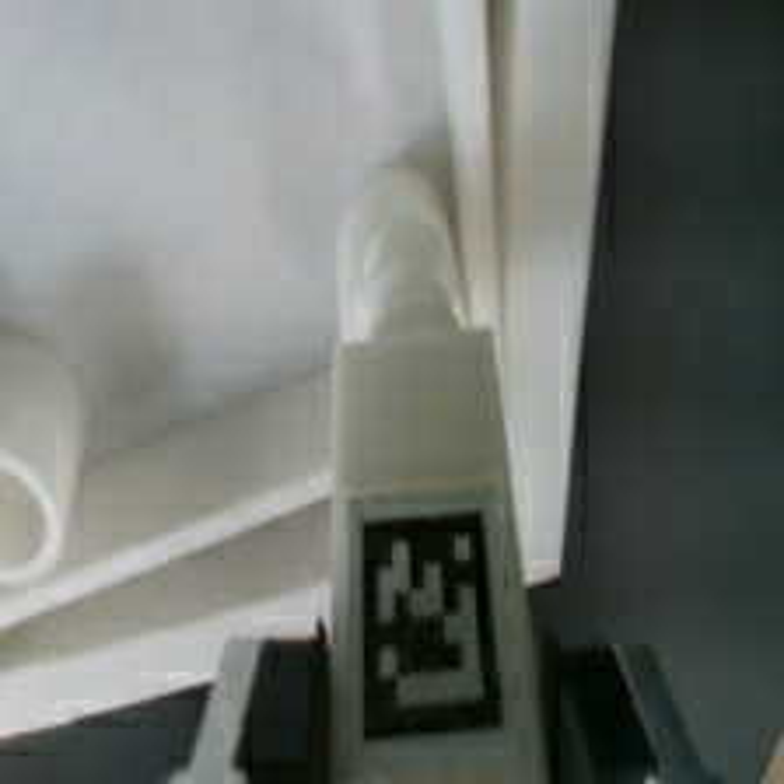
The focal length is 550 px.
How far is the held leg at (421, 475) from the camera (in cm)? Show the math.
Real size ~ 2.9 cm
Endpoints: (334, 475), (509, 475)
Size in the image = 509 - 334 = 175 px
Depth = focal length * real size / size in the image = 550 * 2.9 / 175 = 9.1 cm
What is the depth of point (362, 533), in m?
0.09
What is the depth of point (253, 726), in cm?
7.4
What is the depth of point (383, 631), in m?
0.08
